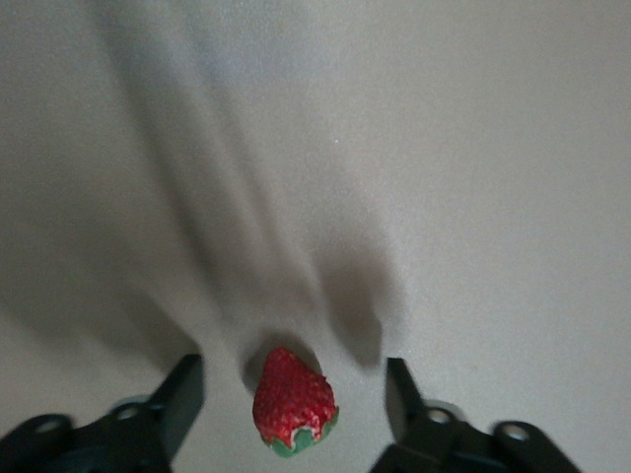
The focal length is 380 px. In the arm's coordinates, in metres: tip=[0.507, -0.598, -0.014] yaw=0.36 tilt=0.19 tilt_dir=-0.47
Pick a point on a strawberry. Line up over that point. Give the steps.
Strawberry: at (294, 411)
Where the gripper would land: (294, 385)
Error right in the image ~ -0.002 m
Error up in the image ~ 0.011 m (measured parallel to the ground, though from here the point appears below the landing spot)
Image right, in the arm's axes = (cos(yaw), sin(yaw)) = (cos(0.36), sin(0.36)) = (0.936, 0.352)
Image up, in the arm's axes = (-sin(yaw), cos(yaw)) = (-0.352, 0.936)
Move = error right * image right + error up * image up = -0.002 * (0.936, 0.352) + 0.011 * (-0.352, 0.936) = (-0.006, 0.010) m
New position = tip + move = (0.507, -0.598) + (-0.006, 0.010) = (0.501, -0.588) m
Length of the move = sqrt((-0.006)**2 + 0.010**2) = 0.012 m
Lined up before the move (within 0.02 m)? 0.012 < 0.02, so yes
